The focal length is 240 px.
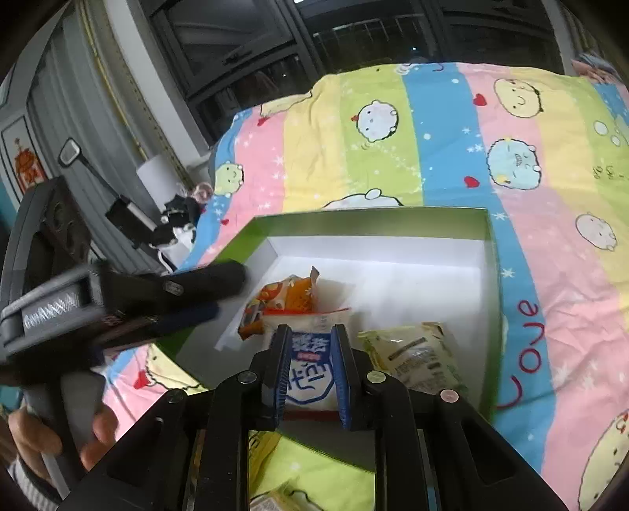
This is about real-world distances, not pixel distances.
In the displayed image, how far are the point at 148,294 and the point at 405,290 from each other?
8.35 inches

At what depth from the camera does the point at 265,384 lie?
0.074 metres

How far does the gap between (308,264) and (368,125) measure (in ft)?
0.851

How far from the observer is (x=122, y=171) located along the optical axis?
3.301 feet

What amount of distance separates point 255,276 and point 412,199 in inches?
9.76

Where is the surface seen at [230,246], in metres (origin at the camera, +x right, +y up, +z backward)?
(-0.097, 0.027, -0.274)

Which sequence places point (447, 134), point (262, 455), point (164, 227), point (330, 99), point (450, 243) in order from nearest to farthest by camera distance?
point (262, 455) < point (450, 243) < point (447, 134) < point (330, 99) < point (164, 227)

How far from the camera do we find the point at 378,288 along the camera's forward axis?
9.37 inches

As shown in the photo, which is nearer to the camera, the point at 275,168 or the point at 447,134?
the point at 447,134

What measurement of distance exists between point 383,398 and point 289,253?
27.1 centimetres

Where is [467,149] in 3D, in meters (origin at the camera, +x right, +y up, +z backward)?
(0.246, 0.190, -0.294)

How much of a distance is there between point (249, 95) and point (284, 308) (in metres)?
1.139

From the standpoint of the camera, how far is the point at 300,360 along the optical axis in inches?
6.42

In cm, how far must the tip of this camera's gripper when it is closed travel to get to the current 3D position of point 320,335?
4.7

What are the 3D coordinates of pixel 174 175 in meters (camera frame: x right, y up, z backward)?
(-0.601, 0.410, -0.877)

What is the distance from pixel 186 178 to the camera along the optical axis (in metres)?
1.097

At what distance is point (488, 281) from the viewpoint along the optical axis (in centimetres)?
15.0

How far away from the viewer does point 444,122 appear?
298 millimetres

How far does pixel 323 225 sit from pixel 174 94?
1226mm

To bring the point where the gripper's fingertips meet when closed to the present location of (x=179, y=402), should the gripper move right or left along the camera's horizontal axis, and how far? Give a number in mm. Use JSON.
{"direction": "left", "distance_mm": 45}

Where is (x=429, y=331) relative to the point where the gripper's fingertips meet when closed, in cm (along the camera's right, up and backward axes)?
(7.8, -0.5, -1.8)

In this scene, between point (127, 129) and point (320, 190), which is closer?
point (320, 190)

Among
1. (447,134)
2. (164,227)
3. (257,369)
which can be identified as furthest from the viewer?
(164,227)

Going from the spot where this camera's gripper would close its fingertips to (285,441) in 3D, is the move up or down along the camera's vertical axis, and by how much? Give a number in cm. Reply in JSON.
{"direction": "down", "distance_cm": 10.2}

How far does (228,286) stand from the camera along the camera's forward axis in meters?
0.106

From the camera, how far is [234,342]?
0.251m

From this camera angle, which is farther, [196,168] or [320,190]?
[196,168]
